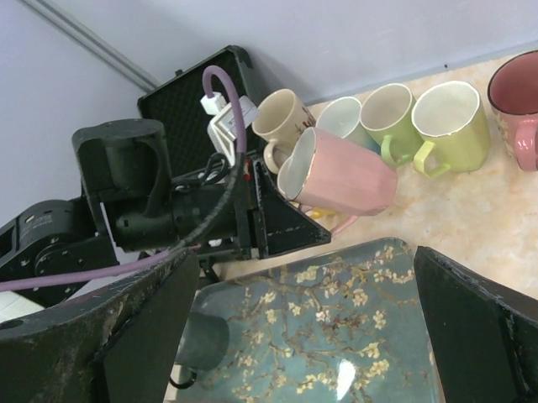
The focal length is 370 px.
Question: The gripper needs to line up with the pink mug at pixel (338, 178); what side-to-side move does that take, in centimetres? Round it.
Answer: right: 3 centimetres

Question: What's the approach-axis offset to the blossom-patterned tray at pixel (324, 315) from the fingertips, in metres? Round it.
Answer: 0.14 metres

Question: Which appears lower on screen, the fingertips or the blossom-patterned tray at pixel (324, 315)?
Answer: the blossom-patterned tray at pixel (324, 315)

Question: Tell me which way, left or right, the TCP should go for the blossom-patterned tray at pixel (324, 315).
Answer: right

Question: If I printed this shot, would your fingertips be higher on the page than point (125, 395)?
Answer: yes

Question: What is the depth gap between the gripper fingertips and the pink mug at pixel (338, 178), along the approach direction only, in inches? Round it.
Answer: 7 inches

